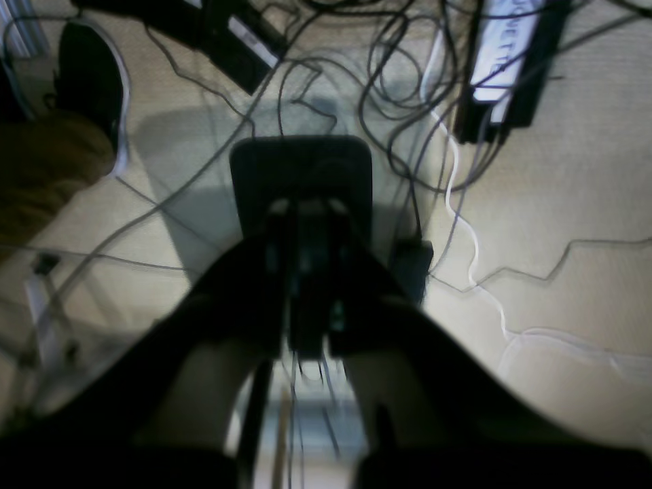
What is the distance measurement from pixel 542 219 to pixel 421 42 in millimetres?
155

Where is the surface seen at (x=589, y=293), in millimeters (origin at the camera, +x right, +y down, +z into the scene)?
(212, 39, 307)

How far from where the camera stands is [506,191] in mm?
267

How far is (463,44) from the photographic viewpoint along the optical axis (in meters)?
0.211

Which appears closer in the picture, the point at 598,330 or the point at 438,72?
the point at 438,72

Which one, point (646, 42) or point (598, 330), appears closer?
point (646, 42)

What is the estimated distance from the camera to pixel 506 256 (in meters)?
0.300

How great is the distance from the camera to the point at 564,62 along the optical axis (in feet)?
0.705

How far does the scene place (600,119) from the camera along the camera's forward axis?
0.760 feet

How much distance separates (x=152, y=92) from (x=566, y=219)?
30.7 cm

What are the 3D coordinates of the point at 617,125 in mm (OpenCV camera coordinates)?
(177, -73, 233)

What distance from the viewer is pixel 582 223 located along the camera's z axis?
0.274 m

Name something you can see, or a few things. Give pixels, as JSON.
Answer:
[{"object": "power strip", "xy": [504, 62]}]

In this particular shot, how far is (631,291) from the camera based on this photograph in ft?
0.982

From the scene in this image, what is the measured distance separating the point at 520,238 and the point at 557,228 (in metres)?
0.025

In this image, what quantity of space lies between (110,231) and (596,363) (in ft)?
1.533

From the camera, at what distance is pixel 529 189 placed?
0.867 ft
